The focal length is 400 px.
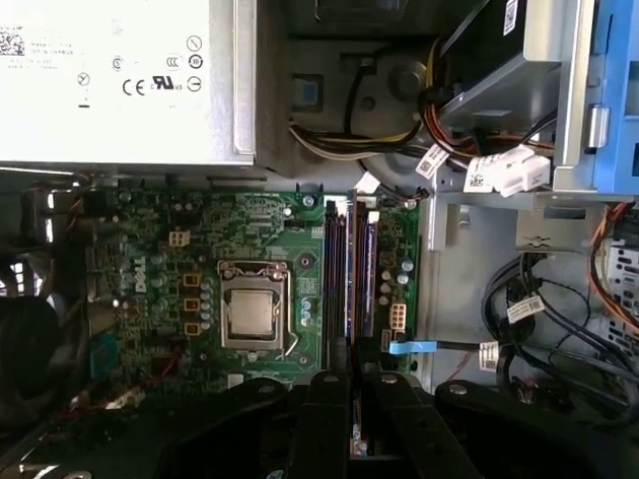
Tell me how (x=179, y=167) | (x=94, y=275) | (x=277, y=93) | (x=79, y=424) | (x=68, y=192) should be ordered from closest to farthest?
(x=179, y=167) < (x=277, y=93) < (x=68, y=192) < (x=79, y=424) < (x=94, y=275)

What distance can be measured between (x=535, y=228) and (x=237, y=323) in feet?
0.684

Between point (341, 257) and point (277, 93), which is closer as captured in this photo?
point (277, 93)

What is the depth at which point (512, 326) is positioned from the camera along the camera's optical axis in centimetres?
27.5

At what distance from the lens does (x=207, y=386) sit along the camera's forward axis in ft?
0.997

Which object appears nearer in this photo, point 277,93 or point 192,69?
point 192,69

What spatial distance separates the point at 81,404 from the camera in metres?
0.281

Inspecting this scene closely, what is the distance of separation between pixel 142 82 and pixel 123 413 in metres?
0.242

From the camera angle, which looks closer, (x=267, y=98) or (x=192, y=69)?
(x=192, y=69)

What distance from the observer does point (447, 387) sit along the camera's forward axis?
0.364ft

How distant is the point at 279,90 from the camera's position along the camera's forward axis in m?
0.214

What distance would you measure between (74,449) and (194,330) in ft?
0.327

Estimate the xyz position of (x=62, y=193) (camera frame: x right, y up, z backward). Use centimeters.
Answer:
(-15.6, 2.8, -24.2)

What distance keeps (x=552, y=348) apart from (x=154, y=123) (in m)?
0.314

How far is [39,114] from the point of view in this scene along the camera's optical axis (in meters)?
0.142

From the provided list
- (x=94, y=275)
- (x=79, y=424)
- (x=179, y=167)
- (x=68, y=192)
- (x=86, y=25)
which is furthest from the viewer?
(x=94, y=275)

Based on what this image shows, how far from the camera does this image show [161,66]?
13.9 centimetres

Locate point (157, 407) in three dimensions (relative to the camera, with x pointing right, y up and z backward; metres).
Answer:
(-0.120, -0.125, -0.296)

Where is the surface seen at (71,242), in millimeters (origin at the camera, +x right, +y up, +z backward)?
(-143, -1, -230)

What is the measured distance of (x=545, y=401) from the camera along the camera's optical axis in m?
0.282

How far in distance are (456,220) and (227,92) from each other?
0.703 feet

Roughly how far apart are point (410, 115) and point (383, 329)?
0.509 feet

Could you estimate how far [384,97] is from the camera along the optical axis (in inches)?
11.27
